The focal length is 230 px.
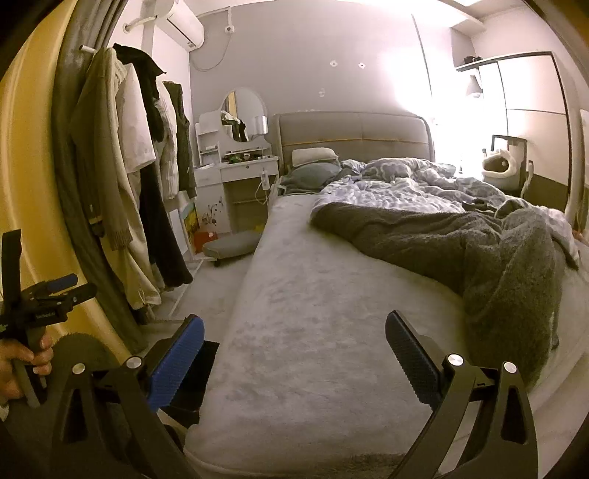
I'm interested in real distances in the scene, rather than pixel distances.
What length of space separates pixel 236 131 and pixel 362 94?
1.26 metres

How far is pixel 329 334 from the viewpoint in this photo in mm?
331

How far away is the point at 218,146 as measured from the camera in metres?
1.87

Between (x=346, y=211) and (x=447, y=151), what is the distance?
2.10 m

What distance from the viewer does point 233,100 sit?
174.9 cm

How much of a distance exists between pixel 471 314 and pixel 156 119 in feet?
3.57

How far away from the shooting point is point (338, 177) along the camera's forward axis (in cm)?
136.8

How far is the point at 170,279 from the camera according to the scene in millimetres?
806

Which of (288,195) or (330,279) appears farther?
(288,195)

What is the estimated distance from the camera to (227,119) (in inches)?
71.25

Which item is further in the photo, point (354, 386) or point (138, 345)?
point (138, 345)

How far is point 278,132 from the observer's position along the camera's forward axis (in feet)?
5.83

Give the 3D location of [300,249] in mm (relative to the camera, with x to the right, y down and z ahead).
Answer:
(17, 3, 632)

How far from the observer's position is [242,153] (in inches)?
73.49

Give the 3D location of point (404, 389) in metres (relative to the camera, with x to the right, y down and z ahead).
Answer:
(0.137, 0.175, 0.217)

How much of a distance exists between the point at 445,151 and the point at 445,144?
0.242 feet

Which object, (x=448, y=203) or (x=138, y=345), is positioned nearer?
(x=138, y=345)
